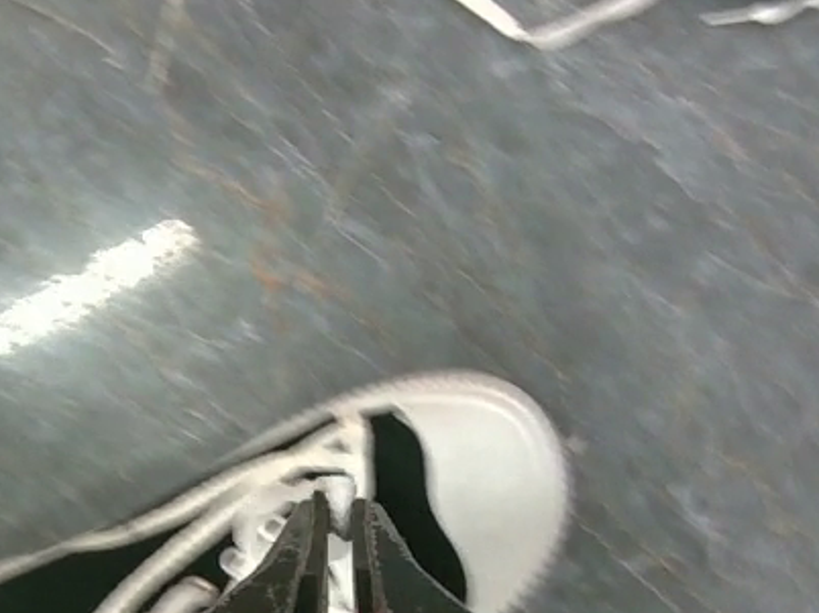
What forward distance along the approach axis separates the fingertips from the shoe seen at (461, 457), in cm? No need to be exact. Answer: It's 7 cm.
The shoe seen at (461, 457) sits on which side of the fingers, left or right? Answer: Pretty sure it's right.
